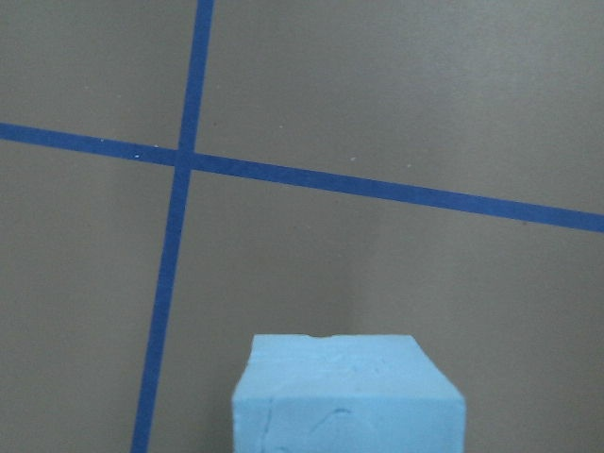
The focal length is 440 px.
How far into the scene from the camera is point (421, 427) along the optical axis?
0.114 m

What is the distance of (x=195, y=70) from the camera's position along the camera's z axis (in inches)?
10.26

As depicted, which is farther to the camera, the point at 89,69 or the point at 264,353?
the point at 89,69

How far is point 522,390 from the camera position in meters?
0.245

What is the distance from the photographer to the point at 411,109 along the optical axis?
0.253 meters

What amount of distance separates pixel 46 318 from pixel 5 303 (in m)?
0.028

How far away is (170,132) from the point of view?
261 mm

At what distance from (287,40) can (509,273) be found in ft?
0.613

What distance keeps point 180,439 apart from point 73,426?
6.6cm

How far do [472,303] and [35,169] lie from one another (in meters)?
0.272

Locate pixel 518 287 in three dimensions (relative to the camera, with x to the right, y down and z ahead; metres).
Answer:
(0.123, 0.035, 0.247)

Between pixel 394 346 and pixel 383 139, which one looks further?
pixel 383 139

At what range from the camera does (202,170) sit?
0.259m

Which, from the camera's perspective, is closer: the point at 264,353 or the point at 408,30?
the point at 264,353

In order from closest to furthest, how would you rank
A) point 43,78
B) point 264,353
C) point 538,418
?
point 264,353
point 538,418
point 43,78

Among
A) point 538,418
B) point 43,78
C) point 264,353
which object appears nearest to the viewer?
point 264,353

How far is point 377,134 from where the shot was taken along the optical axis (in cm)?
25.4

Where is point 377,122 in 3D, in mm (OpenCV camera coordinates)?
(44, -60, 254)

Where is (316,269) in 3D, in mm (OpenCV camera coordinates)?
(8, 26, 254)

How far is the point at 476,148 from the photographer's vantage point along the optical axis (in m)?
0.250

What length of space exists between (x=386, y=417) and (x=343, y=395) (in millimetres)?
13

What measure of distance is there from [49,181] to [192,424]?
0.556 feet

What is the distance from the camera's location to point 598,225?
24.5cm
